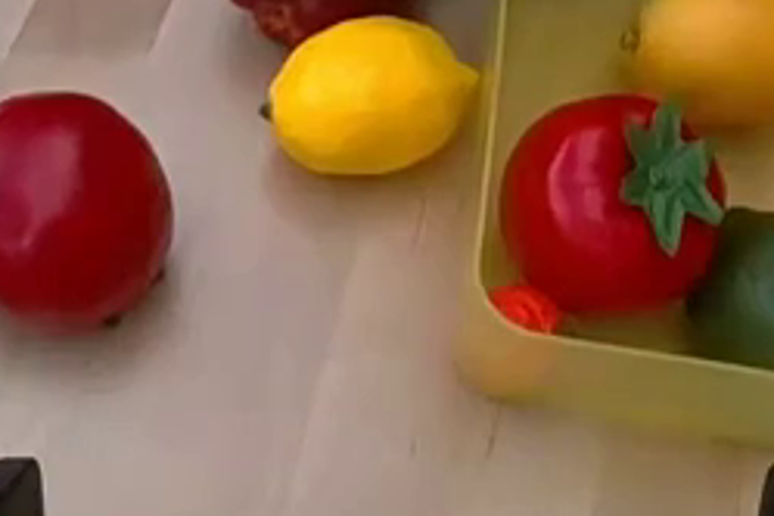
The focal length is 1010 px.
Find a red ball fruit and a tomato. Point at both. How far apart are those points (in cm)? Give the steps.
Red ball fruit: pixel (54, 206), depth ≈ 28.2 cm
Tomato: pixel (610, 200), depth ≈ 28.9 cm
Offset in the image plane ≈ 15.8 cm
Depth offset = 28.9 - 28.2 = 0.7 cm
Total distance = √(offset in the image plane² + depth offset²) = √(15.8² + 0.7²) = 15.8 cm
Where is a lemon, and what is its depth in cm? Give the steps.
Pixel: (371, 94)
Edges: (373, 17), (373, 175)
Size in pixels = 175 - 17 = 158 px
Physical size ≈ 5.1 cm
Depth = focal length × physical size / size in pixels = 1010 × 5.1 / 158 = 32.6 cm
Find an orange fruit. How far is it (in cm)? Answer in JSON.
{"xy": [735, 41], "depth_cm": 33.2}
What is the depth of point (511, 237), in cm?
30.8
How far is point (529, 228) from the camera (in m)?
0.299
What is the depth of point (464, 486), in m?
0.317
